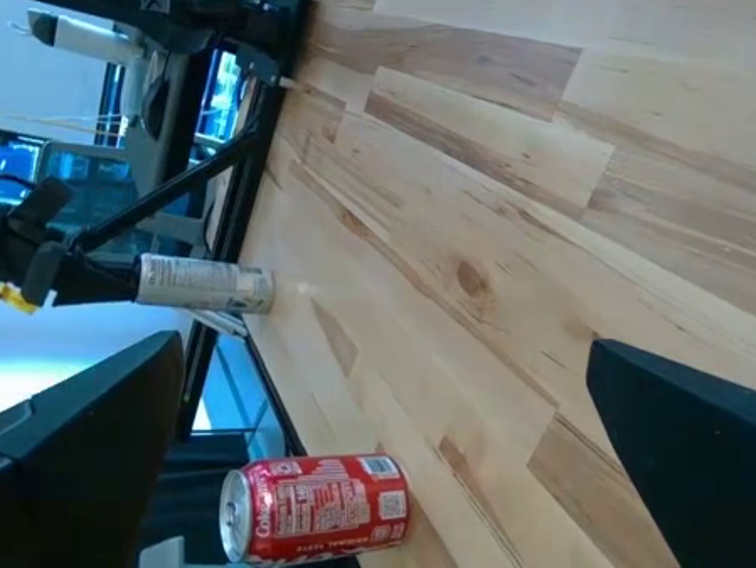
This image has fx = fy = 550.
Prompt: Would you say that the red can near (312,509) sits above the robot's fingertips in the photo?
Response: no

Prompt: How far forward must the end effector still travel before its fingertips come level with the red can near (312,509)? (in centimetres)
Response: approximately 17.4 cm

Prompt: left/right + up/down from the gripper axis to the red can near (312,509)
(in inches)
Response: left: 1.3 in, down: 8.4 in

